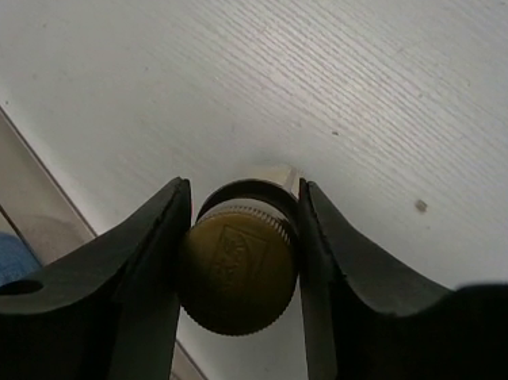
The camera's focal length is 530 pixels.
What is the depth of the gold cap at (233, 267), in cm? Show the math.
True span ~ 2.6 cm
Edges: (178, 267), (295, 267)
Apparent span = 295 - 178 = 117 px
Depth = focal length * true span / apparent span = 530 * 2.6 / 117 = 11.8 cm
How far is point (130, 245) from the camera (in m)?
0.095
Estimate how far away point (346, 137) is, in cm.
26.8
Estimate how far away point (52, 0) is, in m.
0.285
